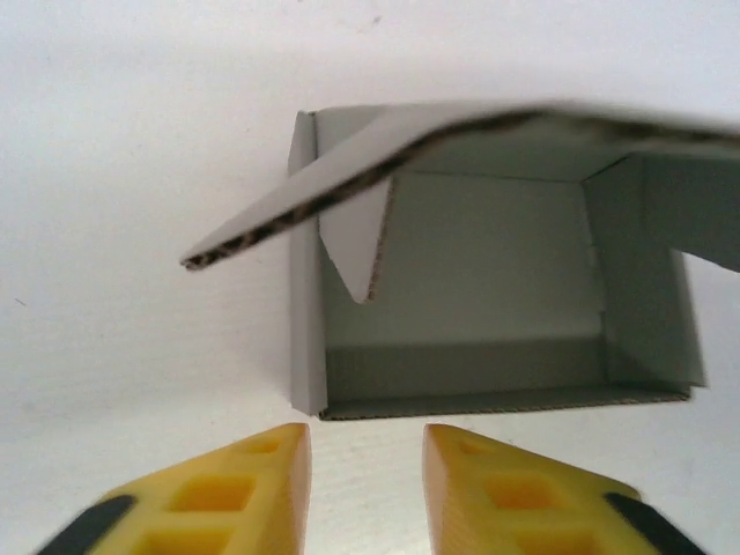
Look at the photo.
[request] Locate the box with one point.
[reply] (x=463, y=290)
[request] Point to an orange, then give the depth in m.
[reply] I don't see any orange in this image.
